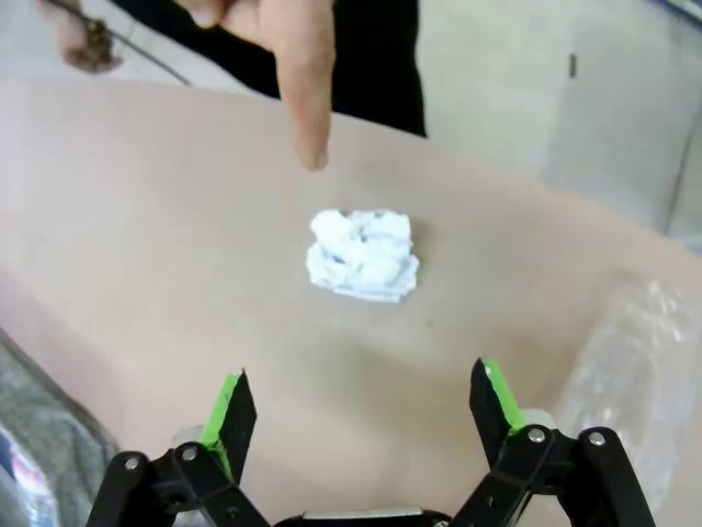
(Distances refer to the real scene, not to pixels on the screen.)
What is the Euclidean distance between pixel (434, 460) and pixel (650, 53)?
Estimated: 1465 millimetres.
Give me the direct distance from pixel (165, 148) to pixel (212, 150).
It comes to 44 millimetres.
I need to know which of pixel (650, 53) and pixel (434, 460) is farther from the camera.
Pixel (650, 53) lies farther out.
What's the distance from my viewpoint to pixel (212, 150)?
Pixel (212, 150) sits about 251 millimetres away.
Where along the depth axis is pixel (165, 148), counting from the camera?
Its depth is about 262 millimetres.
which is deeper pixel (600, 322) or pixel (87, 261)
Pixel (87, 261) is more distant.
Estimate, in the real 3D scene, the distance from pixel (600, 322) to pixel (241, 289).
roughly 213 millimetres
